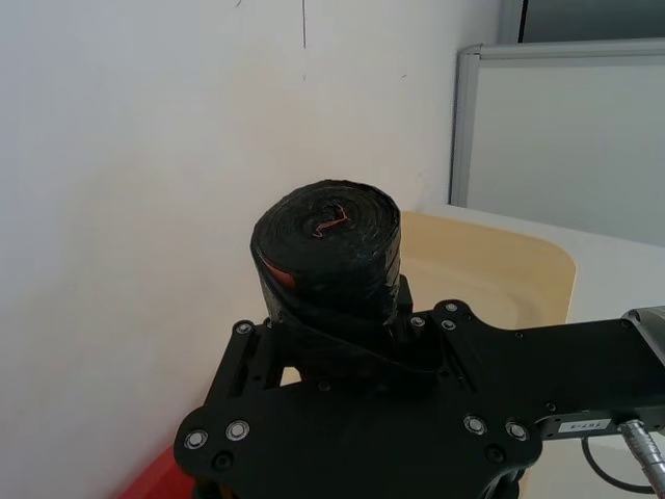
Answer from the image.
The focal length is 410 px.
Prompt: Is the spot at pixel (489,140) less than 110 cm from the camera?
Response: Yes.

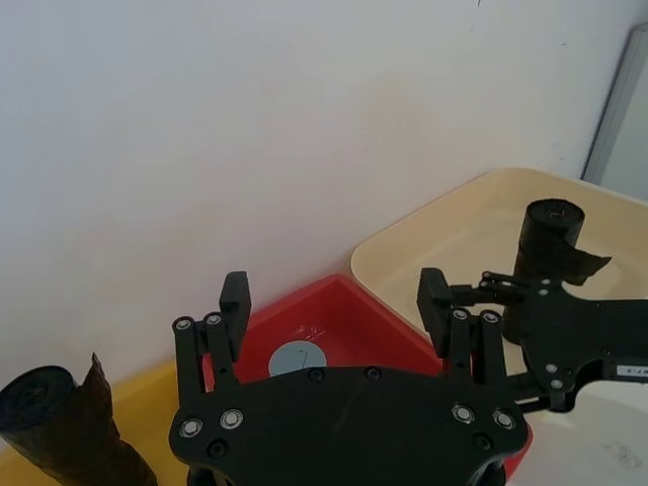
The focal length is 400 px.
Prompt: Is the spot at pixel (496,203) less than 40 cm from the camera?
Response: No.

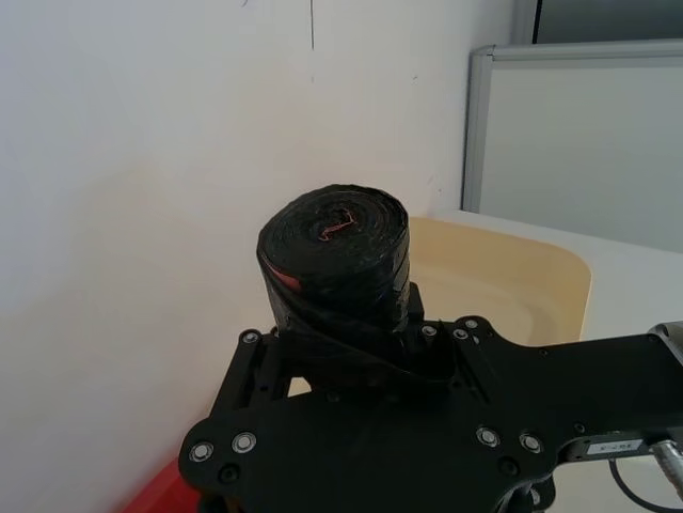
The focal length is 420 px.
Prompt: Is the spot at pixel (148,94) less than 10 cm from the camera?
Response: No.

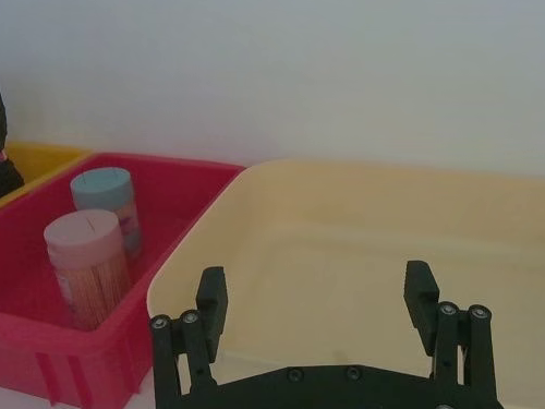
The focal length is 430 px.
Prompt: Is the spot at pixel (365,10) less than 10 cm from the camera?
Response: No.

